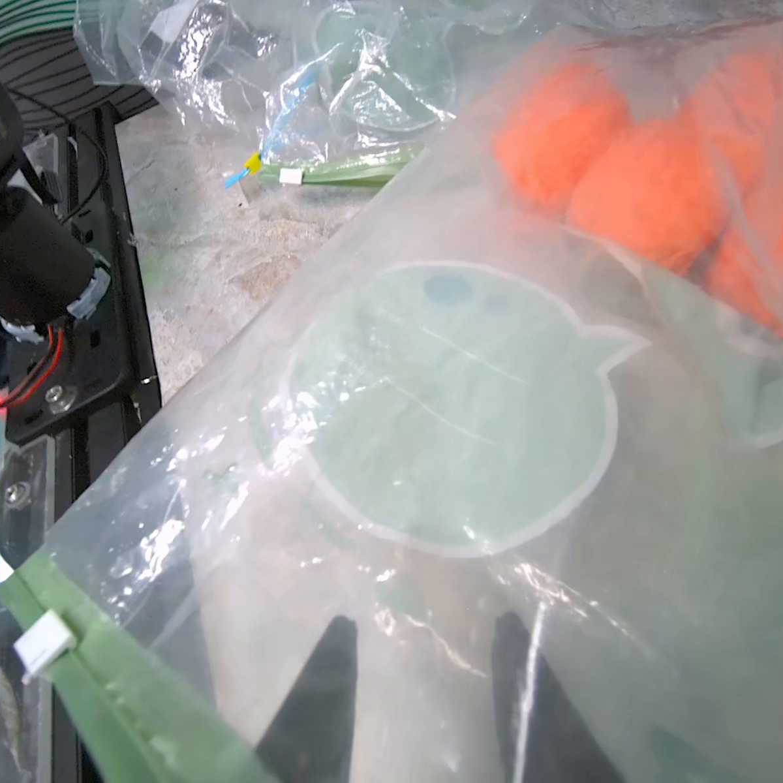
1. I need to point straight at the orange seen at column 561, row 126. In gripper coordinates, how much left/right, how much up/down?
right: 68 millimeters / up: 98 millimeters
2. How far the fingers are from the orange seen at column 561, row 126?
216 millimeters
